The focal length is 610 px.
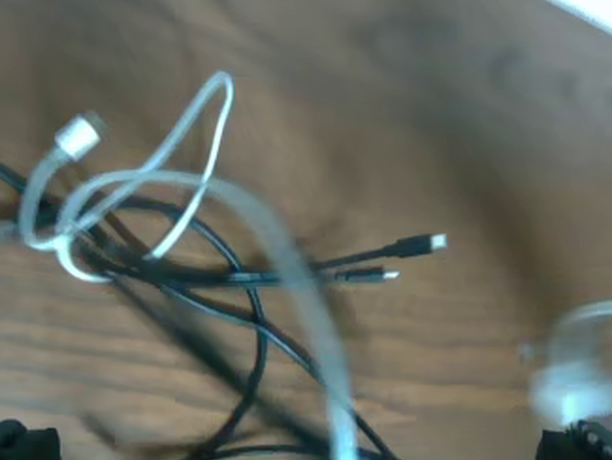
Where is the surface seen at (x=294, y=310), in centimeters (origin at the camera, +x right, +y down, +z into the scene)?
(-0.7, 4.5, 34.7)

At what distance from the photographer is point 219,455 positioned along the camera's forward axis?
0.308 metres

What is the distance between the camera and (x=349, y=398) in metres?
0.359

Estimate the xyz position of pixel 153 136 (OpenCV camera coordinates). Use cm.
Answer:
(-7.8, -4.8, 31.4)

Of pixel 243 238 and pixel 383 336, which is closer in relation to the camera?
pixel 243 238

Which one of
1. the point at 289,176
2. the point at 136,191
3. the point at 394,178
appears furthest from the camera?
the point at 394,178

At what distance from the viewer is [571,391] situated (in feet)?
1.567

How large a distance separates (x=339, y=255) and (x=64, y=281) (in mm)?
159

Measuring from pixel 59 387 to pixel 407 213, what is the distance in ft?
0.779

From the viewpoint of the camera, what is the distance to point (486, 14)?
48.6 centimetres

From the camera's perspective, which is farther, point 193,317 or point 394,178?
point 394,178

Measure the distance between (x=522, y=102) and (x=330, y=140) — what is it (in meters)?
0.203

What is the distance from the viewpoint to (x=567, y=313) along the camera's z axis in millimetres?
489

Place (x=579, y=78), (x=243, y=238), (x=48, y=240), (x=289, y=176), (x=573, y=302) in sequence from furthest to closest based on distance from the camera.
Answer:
1. (x=579, y=78)
2. (x=573, y=302)
3. (x=289, y=176)
4. (x=243, y=238)
5. (x=48, y=240)

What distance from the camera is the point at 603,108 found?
565mm

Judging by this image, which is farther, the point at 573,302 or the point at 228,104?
the point at 573,302

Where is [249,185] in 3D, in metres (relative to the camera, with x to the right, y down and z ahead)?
(-0.032, -0.024, 0.342)

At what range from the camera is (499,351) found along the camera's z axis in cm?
43.8

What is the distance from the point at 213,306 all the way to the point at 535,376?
0.879 feet

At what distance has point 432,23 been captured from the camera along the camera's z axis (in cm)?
44.8

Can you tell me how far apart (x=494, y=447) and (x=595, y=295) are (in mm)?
176

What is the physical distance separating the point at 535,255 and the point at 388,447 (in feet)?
0.660

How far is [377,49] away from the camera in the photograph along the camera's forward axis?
412 mm
